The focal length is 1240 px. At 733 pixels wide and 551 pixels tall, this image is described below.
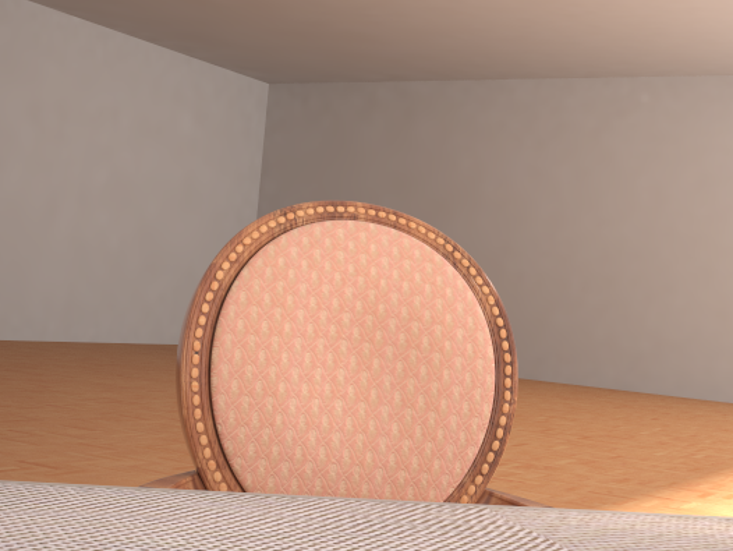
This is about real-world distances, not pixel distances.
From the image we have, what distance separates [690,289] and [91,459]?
36.7 ft

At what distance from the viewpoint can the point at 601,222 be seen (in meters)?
16.0

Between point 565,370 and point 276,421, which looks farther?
point 565,370

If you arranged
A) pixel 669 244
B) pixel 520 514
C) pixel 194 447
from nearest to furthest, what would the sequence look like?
pixel 520 514, pixel 194 447, pixel 669 244

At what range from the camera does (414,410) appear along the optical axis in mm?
1360

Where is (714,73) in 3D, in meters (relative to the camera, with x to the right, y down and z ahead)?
(4.27, -2.48, 15.29)

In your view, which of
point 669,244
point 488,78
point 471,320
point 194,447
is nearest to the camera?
point 194,447

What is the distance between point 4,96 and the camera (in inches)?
560

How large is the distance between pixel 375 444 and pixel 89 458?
4.48 metres

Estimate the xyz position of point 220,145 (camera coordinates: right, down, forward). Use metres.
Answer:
(-2.11, -1.88, 17.84)

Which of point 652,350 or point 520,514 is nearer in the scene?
point 520,514

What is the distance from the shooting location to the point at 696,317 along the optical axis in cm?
1535

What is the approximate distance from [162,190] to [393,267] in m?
15.7

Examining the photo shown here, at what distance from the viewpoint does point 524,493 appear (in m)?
5.77

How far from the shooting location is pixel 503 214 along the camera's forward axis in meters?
16.7

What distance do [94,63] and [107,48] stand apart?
0.34 metres

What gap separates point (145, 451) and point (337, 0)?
26.8ft

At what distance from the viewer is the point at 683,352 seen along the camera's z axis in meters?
15.4

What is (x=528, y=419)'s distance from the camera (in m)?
9.98

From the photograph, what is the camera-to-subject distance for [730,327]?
15.1 m

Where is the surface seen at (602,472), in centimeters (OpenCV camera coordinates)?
(130, 109, 686)

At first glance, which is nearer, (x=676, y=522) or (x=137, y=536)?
(x=137, y=536)

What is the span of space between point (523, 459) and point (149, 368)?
5.57 meters
